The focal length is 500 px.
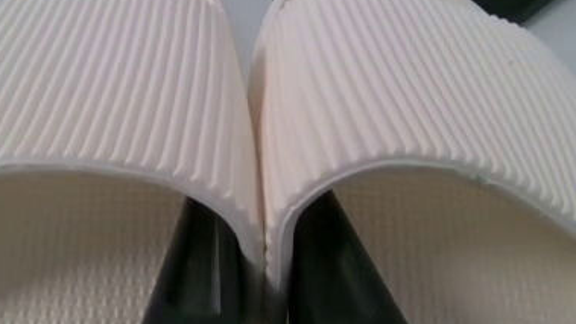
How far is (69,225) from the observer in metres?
0.131

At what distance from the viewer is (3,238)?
0.408 ft

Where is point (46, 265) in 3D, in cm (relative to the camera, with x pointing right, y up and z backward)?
(-6.5, -2.8, -12.6)

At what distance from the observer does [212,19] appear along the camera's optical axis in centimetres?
14.3

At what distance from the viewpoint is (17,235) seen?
125mm

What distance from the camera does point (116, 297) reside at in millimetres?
127

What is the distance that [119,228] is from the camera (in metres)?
0.135

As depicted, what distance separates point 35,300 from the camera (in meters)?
0.120

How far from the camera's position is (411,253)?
13.7cm

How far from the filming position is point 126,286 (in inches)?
5.09
